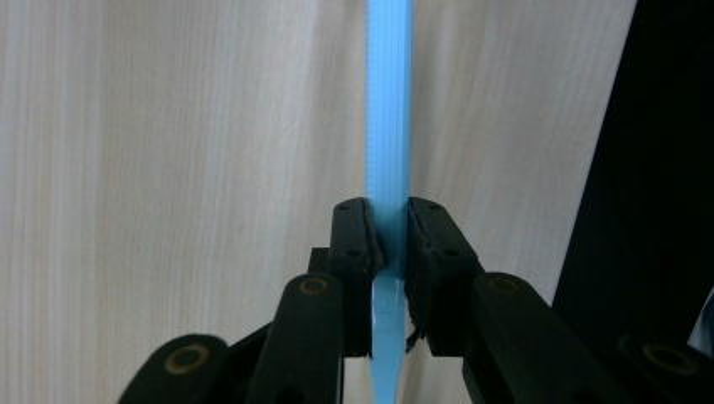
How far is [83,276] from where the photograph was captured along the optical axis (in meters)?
0.158

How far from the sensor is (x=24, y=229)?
0.156 metres

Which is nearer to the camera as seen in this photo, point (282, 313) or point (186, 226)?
point (282, 313)

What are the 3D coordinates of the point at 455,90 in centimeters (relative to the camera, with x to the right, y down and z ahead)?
(3.6, -4.2, 13.5)

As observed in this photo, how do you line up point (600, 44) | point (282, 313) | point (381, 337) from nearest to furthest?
point (282, 313) → point (381, 337) → point (600, 44)

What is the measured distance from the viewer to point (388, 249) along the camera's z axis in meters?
0.091

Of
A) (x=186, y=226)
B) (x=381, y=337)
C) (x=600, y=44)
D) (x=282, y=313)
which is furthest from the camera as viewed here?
(x=186, y=226)

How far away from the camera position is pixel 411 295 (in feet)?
0.282

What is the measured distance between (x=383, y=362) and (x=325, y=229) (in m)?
0.062

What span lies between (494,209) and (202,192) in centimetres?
11.6

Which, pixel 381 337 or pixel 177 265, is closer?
pixel 381 337

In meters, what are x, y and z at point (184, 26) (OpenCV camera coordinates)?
(-0.065, -0.067, 0.137)

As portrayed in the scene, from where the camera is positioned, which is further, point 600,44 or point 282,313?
point 600,44

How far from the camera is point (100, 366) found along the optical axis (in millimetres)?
165

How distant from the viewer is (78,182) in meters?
0.150

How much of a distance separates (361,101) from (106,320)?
14.6 centimetres

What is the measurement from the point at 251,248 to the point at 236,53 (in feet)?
0.251

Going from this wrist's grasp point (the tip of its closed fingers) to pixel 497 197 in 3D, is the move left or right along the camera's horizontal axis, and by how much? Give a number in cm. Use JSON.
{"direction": "right", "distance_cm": 4.4}

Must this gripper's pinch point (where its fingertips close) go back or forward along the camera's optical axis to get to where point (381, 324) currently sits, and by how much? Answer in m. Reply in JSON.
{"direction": "back", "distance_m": 0.020}

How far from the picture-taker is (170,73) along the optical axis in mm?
140

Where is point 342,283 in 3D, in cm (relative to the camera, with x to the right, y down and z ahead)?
(-0.3, 1.6, 7.0)

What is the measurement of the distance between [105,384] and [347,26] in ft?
0.618

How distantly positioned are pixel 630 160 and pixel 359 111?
149 mm

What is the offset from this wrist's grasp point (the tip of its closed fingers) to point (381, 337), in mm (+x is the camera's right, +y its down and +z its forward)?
(-3, 28, -19)

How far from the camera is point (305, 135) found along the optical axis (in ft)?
0.463

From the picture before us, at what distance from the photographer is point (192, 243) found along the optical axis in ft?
0.497

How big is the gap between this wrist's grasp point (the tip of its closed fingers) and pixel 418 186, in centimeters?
3.5
